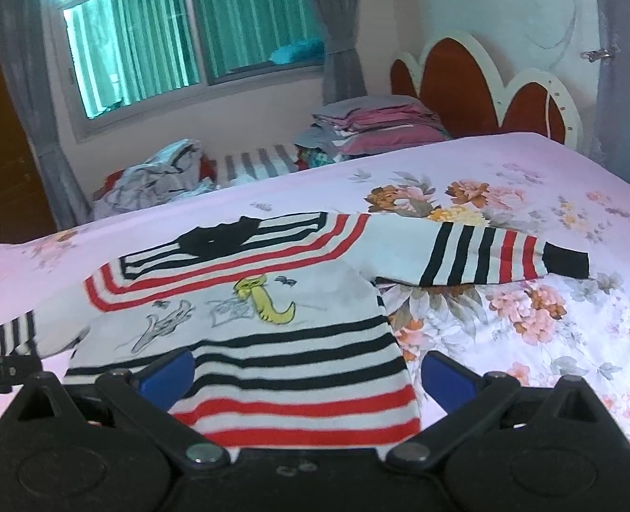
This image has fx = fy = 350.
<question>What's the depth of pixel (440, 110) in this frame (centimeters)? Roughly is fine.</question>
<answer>About 157 centimeters.</answer>
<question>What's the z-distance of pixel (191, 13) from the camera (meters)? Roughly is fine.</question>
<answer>About 1.62 meters.</answer>
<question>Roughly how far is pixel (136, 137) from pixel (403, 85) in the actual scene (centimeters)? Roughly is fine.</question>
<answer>About 163 centimeters.</answer>
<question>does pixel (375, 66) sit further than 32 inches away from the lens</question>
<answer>Yes.</answer>
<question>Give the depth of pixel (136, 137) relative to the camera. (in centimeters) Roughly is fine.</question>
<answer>About 185 centimeters.</answer>
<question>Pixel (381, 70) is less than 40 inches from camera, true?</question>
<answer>No.</answer>
